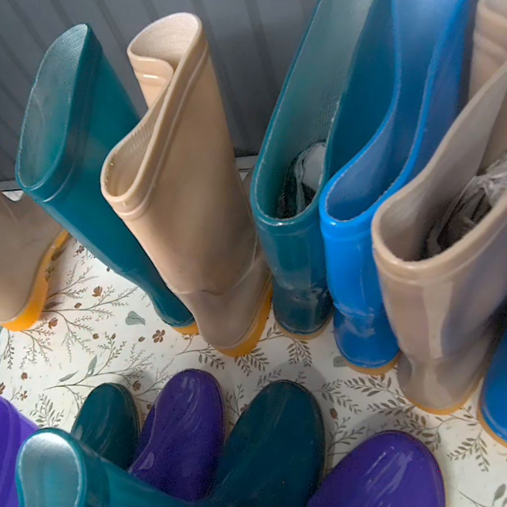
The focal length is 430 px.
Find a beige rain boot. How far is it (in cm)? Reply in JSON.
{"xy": [174, 189], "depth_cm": 27.6}
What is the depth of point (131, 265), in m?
0.373
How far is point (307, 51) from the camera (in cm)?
25.5
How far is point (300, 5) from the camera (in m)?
0.439
